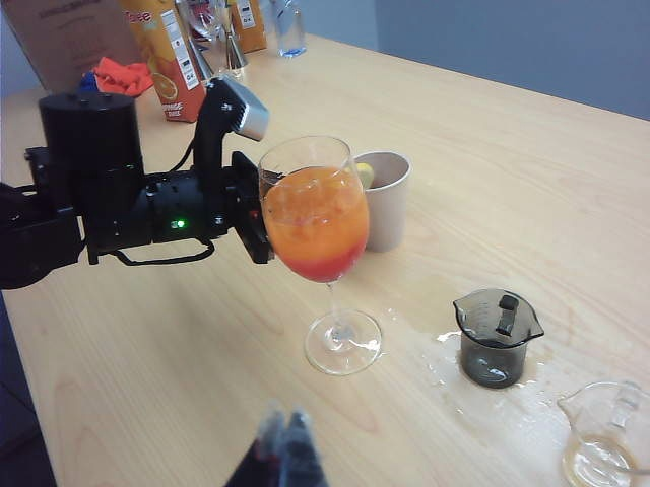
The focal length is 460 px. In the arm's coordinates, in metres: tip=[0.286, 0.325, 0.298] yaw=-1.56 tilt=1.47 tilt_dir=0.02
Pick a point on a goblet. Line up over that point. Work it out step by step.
Goblet: at (317, 217)
Going straight down, the gripper lands: below the picture
Gap right in the picture ≈ -0.013 m
Gap up in the picture ≈ 0.186 m
Picture right, in the arm's axes = (cos(yaw), sin(yaw)) = (cos(-1.56), sin(-1.56)) = (0.011, -1.000)
Picture up, in the arm's axes = (-sin(yaw), cos(yaw)) = (1.000, 0.011)
Move = gap right * picture right + gap up * picture up = -0.013 * (0.011, -1.000) + 0.186 * (1.000, 0.011) = (0.186, 0.015) m
New position = tip + move = (0.286, 0.325) + (0.186, 0.015) = (0.472, 0.340) m
Length of the move = sqrt(0.186^2 + 0.015^2) = 0.187 m
Lined up already (within 0.02 m)? 0.187 >= 0.02, so no
